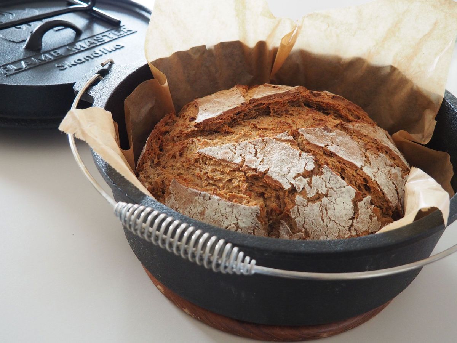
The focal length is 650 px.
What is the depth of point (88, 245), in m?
0.613
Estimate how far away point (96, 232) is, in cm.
62.5
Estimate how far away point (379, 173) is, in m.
0.557
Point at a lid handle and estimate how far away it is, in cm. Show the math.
Pixel: (45, 29)
Opposite edges: (25, 42), (72, 23)
Size in the image = √((72 − 25)² + (42 − 23)²) = 51 px
Physical size ≈ 5.6 cm
Distance from the camera = focal length × physical size ÷ size in the image = 650 × 5.6 ÷ 51 = 71.4 cm
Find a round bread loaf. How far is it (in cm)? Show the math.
Pixel: (277, 164)
Opposite edges: (145, 150), (405, 177)
Size in the image = √((405 − 145)² + (177 − 150)²) = 261 px
Physical size ≈ 22.3 cm
Distance from the camera = focal length × physical size ÷ size in the image = 650 × 22.3 ÷ 261 = 55.5 cm
